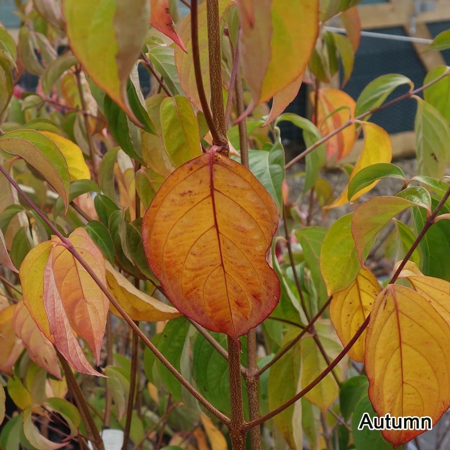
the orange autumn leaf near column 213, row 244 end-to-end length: 8 centimeters
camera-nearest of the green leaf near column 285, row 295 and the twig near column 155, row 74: the twig
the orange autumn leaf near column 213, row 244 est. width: 6 centimeters
